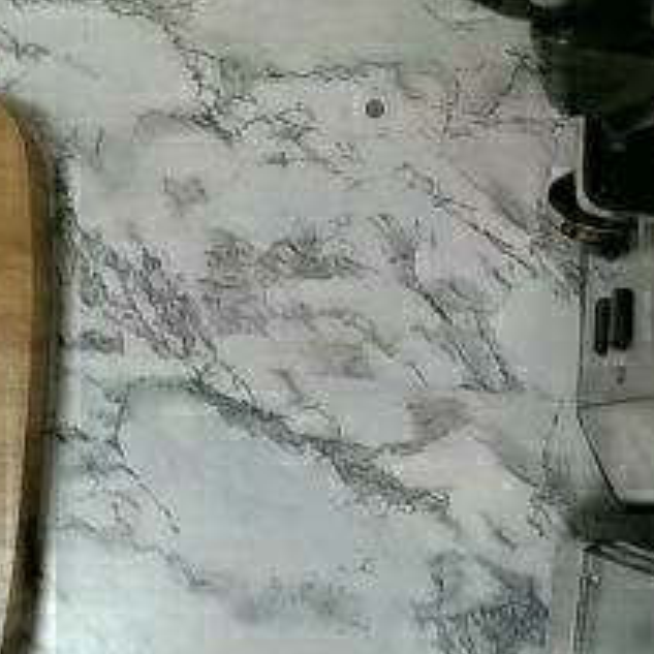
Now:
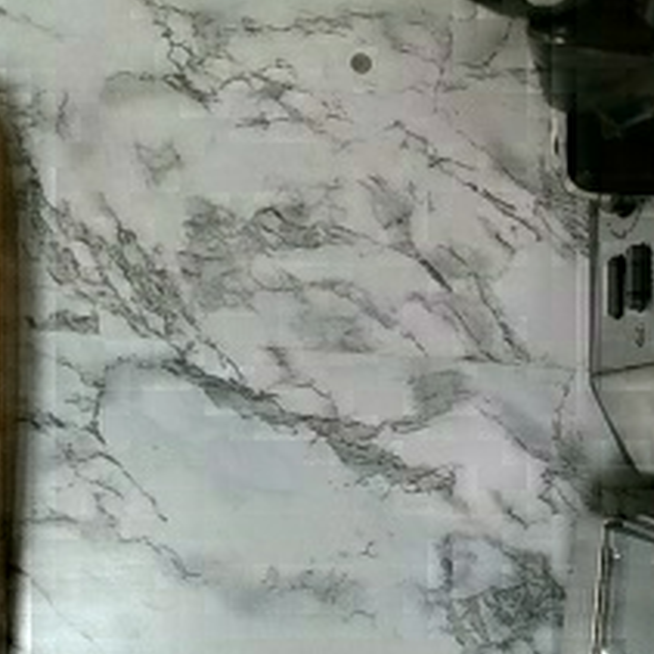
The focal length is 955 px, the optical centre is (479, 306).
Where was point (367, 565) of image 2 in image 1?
[364, 580]
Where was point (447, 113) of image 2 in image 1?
[453, 157]
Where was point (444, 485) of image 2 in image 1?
[438, 506]
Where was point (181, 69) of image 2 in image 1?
[208, 110]
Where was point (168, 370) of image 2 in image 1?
[186, 389]
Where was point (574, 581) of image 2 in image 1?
[556, 601]
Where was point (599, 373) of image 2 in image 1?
[584, 406]
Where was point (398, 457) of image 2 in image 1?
[396, 478]
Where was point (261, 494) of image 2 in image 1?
[267, 508]
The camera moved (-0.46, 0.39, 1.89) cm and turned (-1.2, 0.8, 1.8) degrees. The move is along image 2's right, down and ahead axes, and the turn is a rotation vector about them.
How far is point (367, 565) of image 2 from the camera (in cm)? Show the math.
Same point in image 1: (364, 580)
Lens distortion: small
With the camera's turn undone = (364, 580) rotated by (1.2, -0.8, -1.8) degrees = (359, 563)
Shift in x = 359 − 367 = -8 px, too small to triangulate
Depth by eye ≈ 26.8 cm
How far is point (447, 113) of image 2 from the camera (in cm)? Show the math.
Same point in image 1: (453, 157)
Lens distortion: small
With the camera's turn undone = (453, 157) rotated by (1.2, -0.8, -1.8) degrees = (435, 137)
Shift in y = 137 − 113 = 24 px
Pixels from centre = 137 − 306 = -169 px
Depth = (focal length × move down − pixels from centre × move ahead) / shift = (955 × 0.39 − (-169) × 1.89) / 24 = (372.45 − (-319.41)) / 24 = 691.86 / 24 = 28.8 cm
